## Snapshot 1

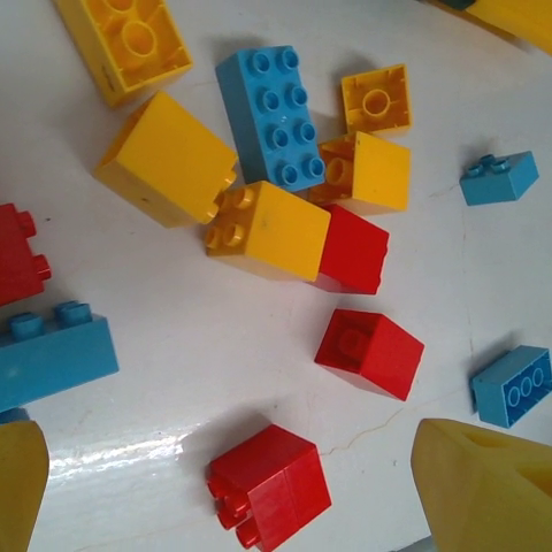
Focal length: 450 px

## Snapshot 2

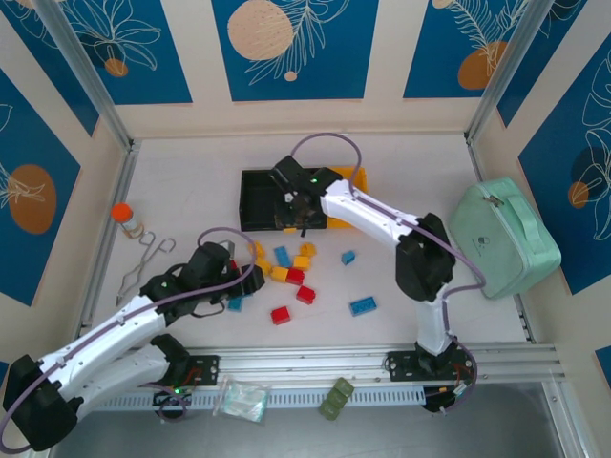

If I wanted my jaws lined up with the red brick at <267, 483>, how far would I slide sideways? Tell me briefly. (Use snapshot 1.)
17 mm right, more or less.

